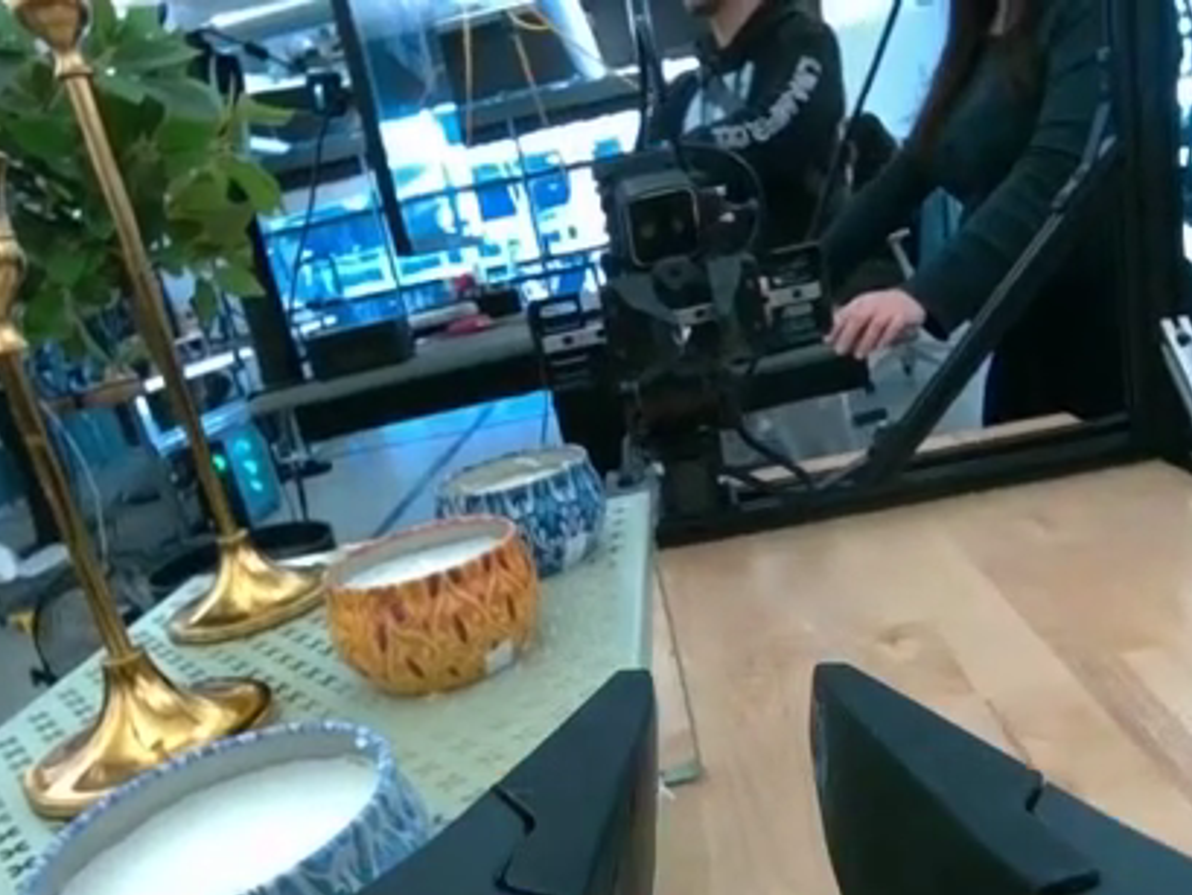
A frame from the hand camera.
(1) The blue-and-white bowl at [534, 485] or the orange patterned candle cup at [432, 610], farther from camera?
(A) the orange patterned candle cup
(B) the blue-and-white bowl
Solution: B
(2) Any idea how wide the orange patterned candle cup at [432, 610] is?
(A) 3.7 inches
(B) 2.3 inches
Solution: B
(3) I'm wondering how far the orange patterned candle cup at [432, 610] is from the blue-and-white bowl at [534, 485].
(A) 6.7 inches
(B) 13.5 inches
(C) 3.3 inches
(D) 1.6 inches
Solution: C
